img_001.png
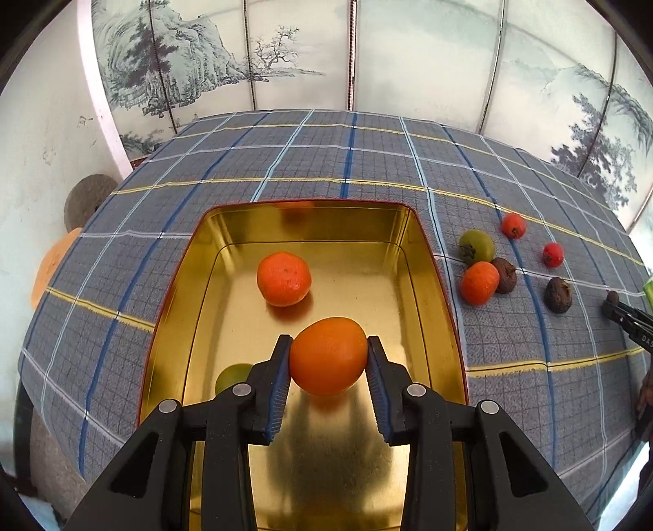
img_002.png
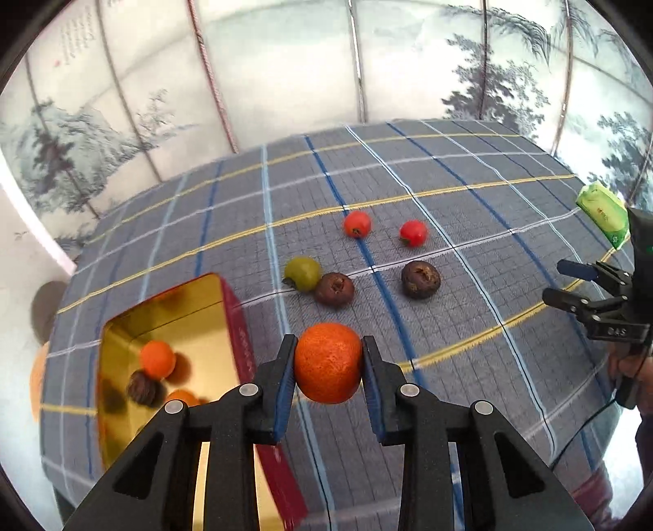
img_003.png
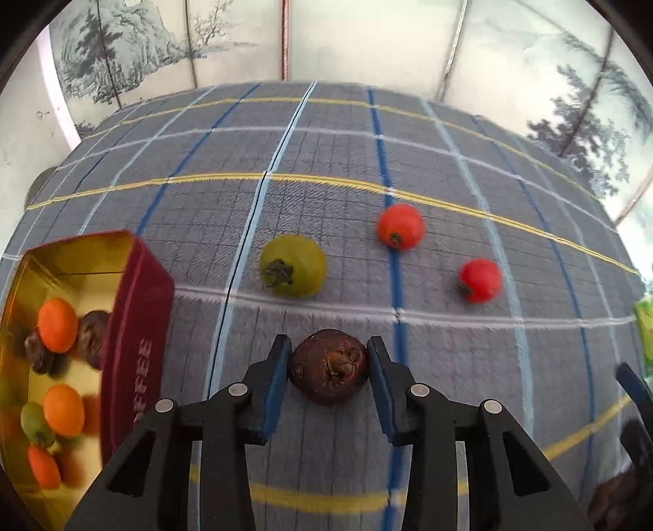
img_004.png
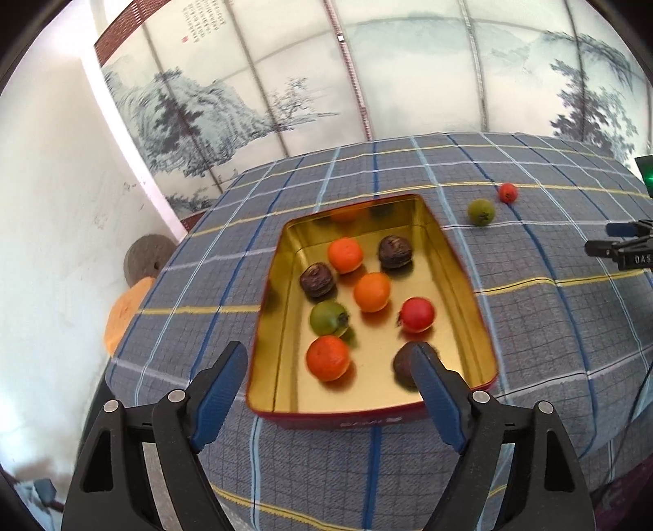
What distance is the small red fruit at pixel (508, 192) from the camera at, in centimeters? ~28.1 cm
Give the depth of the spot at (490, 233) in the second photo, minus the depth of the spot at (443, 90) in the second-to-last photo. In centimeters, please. -28.7 cm
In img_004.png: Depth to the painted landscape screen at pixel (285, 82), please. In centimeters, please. ~85.9 cm
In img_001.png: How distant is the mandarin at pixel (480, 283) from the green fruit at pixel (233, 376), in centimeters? ~18.6 cm
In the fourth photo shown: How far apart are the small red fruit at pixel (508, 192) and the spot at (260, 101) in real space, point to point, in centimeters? ~117.9 cm
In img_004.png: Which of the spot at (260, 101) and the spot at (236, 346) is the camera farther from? the spot at (260, 101)
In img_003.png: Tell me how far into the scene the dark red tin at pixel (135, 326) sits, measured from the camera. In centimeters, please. ~9.7 cm
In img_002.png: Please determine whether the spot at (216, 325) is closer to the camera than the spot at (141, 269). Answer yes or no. yes
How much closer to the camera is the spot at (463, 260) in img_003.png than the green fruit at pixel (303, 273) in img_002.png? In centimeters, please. 6.5 cm
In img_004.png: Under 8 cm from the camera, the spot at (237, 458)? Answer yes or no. no
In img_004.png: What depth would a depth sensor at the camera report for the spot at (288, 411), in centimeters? ~19.2 cm
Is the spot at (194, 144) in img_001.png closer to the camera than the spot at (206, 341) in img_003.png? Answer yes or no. no
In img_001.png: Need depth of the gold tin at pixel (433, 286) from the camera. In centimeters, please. ~15.7 cm
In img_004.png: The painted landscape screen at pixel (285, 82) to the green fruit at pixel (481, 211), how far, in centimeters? ~105.6 cm
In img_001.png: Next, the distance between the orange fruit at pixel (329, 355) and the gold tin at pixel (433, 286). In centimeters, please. ~9.4 cm
